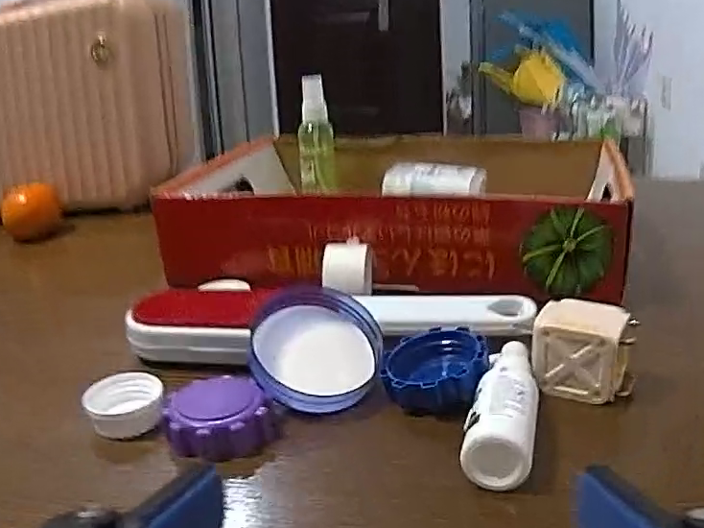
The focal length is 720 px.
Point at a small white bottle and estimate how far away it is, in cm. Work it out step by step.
Location: (504, 419)
Endpoints: (470, 411), (536, 420)
Size in pixels = sqrt((536 - 470)^2 + (420 - 411)^2) = 67 px
Real size: about 2.8 cm
Depth = focal length * real size / size in pixels = 720 * 2.8 / 67 = 30.1 cm
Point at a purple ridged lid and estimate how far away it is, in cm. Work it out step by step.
Location: (216, 419)
Endpoints: (164, 429), (274, 409)
Size in pixels = sqrt((274 - 164)^2 + (429 - 409)^2) = 112 px
Real size: about 5.2 cm
Depth = focal length * real size / size in pixels = 720 * 5.2 / 112 = 33.4 cm
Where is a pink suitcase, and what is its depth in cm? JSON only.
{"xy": [66, 89], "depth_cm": 66.4}
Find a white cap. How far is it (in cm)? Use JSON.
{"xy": [316, 110], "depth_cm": 62.9}
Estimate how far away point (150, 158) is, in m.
0.705
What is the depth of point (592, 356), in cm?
33.3
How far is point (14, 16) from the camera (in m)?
0.639
